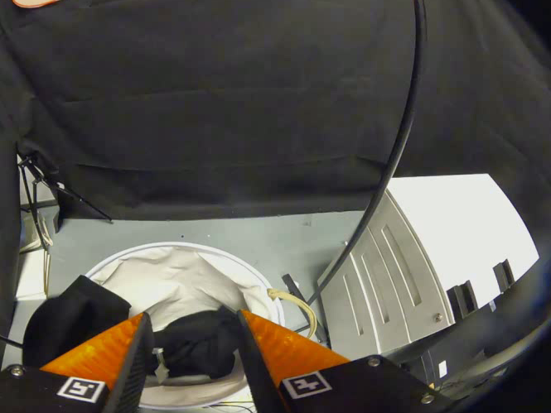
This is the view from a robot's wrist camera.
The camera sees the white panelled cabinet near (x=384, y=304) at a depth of 0.540m.
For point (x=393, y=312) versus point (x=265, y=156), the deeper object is point (x=265, y=156).
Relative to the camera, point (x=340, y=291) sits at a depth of 0.765m.
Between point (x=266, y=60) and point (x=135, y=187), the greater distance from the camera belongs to point (x=135, y=187).
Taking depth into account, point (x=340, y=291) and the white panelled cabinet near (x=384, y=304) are 0.235m apart.
